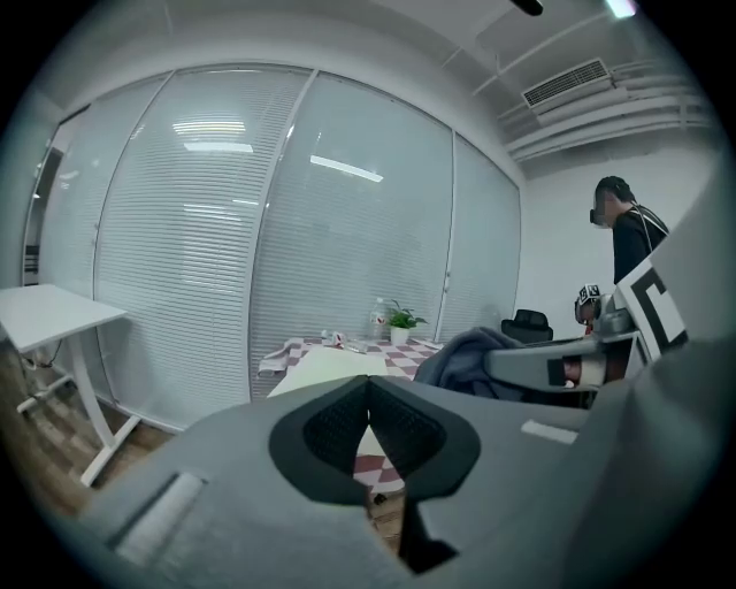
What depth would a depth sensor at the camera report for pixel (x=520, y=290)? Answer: Pixel (x=520, y=290) sits about 1.44 m away.
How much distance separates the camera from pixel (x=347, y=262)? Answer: Maybe 0.85 m.
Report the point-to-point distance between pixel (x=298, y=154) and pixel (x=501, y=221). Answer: It's about 1.68 m.
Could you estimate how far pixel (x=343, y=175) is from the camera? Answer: 0.79 m.
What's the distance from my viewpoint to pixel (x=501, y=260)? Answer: It's about 1.31 m away.
